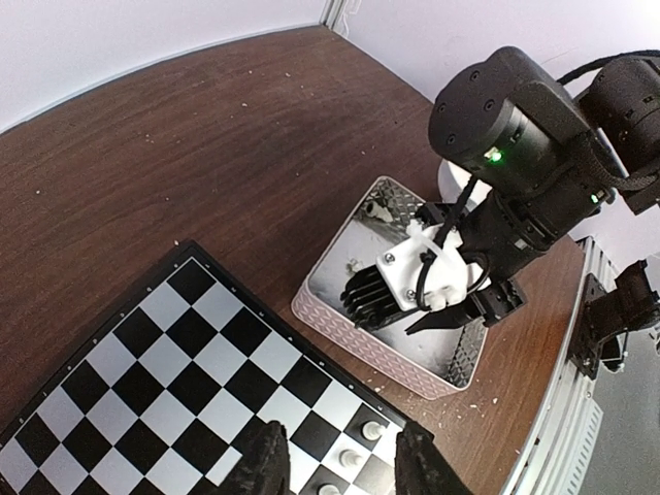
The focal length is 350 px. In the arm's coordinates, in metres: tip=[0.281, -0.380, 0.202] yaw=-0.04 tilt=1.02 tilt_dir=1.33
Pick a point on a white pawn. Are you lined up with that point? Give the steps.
White pawn: at (372, 430)
Going straight down, the gripper lands at: (266, 445)
Error right in the image ≈ 0.083 m
Error up in the image ≈ 0.015 m
Image right, in the arm's axes = (cos(yaw), sin(yaw)) = (cos(-0.04), sin(-0.04)) = (0.999, -0.040)
Image up, in the arm's axes = (-sin(yaw), cos(yaw)) = (0.040, 0.999)
Move = error right × image right + error up × image up = 0.083 × (0.999, -0.040) + 0.015 × (0.040, 0.999) = (0.084, 0.012) m
New position = tip + move = (0.281, -0.380) + (0.084, 0.012) = (0.365, -0.368) m
Distance to move = √(0.084² + 0.012²) = 0.085 m
Lined up (within 0.02 m)? 0.085 ≥ 0.02, so no
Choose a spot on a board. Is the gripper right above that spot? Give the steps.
Board: at (155, 409)
Going straight down, the gripper lands at: (266, 445)
Error right in the image ≈ -0.089 m
Error up in the image ≈ 0.014 m
Image right, in the arm's axes = (cos(yaw), sin(yaw)) = (cos(-0.04), sin(-0.04)) = (0.999, -0.040)
Image up, in the arm's axes = (-sin(yaw), cos(yaw)) = (0.040, 0.999)
Move = error right × image right + error up × image up = -0.089 × (0.999, -0.040) + 0.014 × (0.040, 0.999) = (-0.088, 0.018) m
New position = tip + move = (0.281, -0.380) + (-0.088, 0.018) = (0.193, -0.362) m
Distance to move = √((-0.088)² + 0.018²) = 0.090 m
Lined up (within 0.02 m)? 0.090 ≥ 0.02, so no
